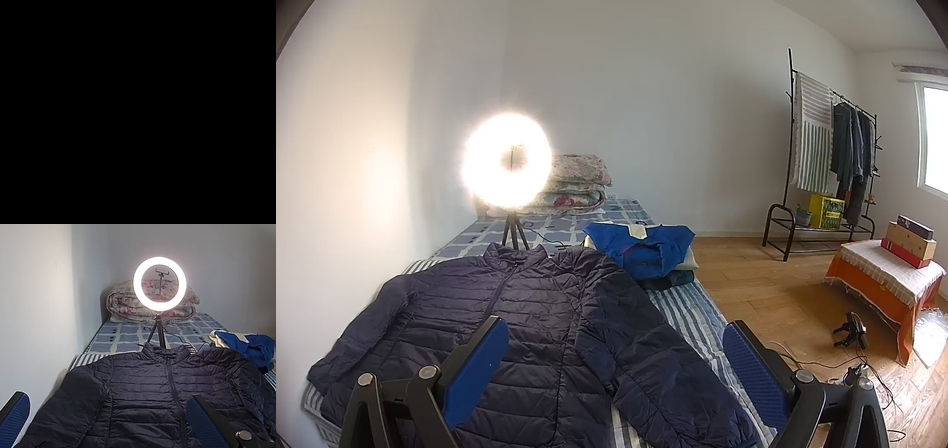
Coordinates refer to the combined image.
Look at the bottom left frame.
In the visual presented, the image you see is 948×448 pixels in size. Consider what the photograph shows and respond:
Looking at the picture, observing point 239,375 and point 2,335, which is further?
point 239,375

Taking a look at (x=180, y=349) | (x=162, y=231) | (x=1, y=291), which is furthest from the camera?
(x=162, y=231)

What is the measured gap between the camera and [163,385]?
0.66 metres

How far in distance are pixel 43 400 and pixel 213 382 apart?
62.9cm

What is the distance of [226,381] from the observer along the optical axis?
2.163ft

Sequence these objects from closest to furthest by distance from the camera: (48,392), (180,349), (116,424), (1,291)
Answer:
(1,291), (116,424), (48,392), (180,349)

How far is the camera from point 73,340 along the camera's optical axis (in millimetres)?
857

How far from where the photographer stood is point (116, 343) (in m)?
1.10

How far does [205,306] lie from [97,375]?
153.5 cm

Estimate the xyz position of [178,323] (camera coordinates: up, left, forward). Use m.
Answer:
(0.107, -0.347, 1.545)

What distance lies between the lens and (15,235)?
353 mm

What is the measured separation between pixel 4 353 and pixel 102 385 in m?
0.33

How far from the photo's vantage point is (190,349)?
1.02m

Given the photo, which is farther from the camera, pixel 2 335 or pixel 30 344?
pixel 30 344

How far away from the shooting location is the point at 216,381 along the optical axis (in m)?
0.67

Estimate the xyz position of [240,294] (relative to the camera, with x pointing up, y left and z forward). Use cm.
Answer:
(44.8, -114.2, 176.7)

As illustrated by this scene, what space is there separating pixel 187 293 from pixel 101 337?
0.78 metres

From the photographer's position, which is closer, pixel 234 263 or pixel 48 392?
pixel 48 392

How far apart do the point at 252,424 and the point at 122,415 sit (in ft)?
1.31

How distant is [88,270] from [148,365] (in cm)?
68.2

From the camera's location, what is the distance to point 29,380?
468 mm

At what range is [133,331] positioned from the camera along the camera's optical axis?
131.4cm

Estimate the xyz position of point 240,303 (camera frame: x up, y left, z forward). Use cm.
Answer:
(36.0, -114.1, 179.7)
